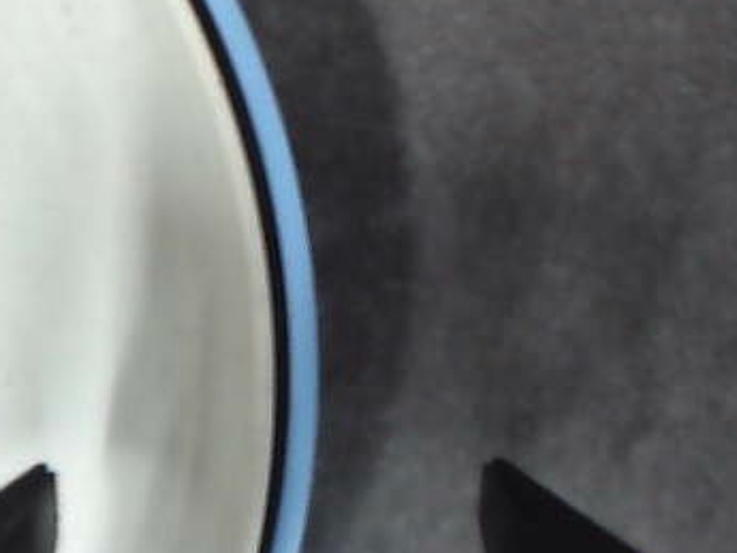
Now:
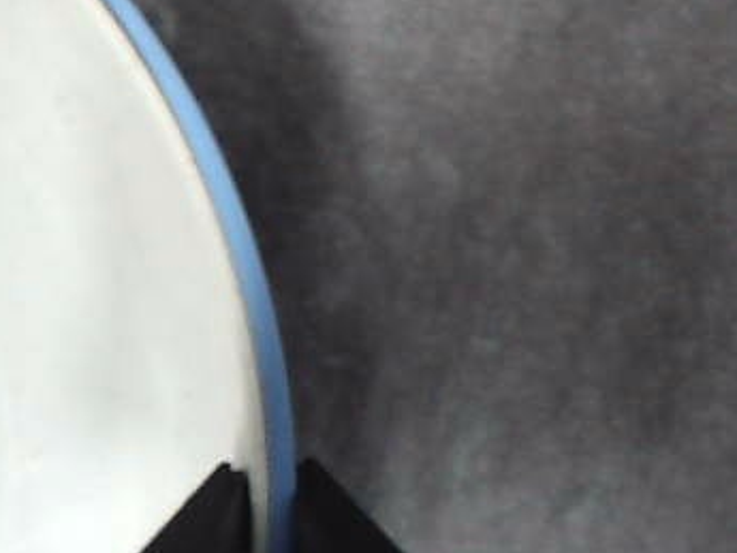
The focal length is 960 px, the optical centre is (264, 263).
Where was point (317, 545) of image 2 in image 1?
on the gripper
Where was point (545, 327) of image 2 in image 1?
[619, 254]
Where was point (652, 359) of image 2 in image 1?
[728, 289]
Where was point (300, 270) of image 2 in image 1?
[361, 187]
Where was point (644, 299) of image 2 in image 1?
[723, 227]
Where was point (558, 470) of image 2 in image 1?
[624, 401]
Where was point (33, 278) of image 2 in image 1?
[72, 187]
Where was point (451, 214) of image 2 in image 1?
[526, 133]
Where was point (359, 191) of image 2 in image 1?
[429, 105]
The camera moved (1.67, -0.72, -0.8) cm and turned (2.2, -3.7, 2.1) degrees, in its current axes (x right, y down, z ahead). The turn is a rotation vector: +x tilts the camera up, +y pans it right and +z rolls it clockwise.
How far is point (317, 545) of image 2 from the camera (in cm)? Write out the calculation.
In image 1: it moves with the camera, so can't triangulate
Estimated depth ≈ 9.9 cm
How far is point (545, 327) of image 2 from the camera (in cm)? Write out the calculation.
In image 1: (619, 254)
Lens distortion: small
Corrected for the turn = (619, 254) rotated by (-2.2, 3.7, -2.1) degrees = (691, 277)
Disparity in x = 691 − 545 = 146 px
Pixels from centre = 691 − 264 = 427 px
Depth = (focal length × move right − pixels from centre × move ahead) / disparity = (960 × 1.67 − 427 × (-0.8)) / 146 = (1603.2 − (-341.6)) / 146 = 1944.8 / 146 = 13.3 cm
